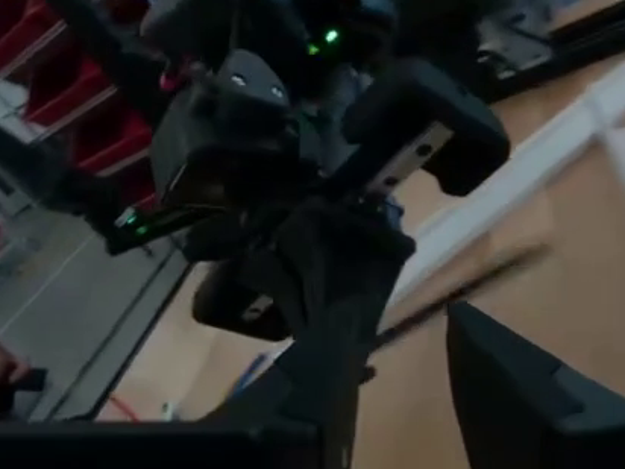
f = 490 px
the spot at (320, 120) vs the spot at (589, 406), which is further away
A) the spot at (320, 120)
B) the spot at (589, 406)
A
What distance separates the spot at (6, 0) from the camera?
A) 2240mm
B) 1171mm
A
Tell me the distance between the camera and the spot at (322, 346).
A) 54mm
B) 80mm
B
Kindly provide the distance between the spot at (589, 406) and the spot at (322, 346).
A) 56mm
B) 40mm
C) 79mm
B
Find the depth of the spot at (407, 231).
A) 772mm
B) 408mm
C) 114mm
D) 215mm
B
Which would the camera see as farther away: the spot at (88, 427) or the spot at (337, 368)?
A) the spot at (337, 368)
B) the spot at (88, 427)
A
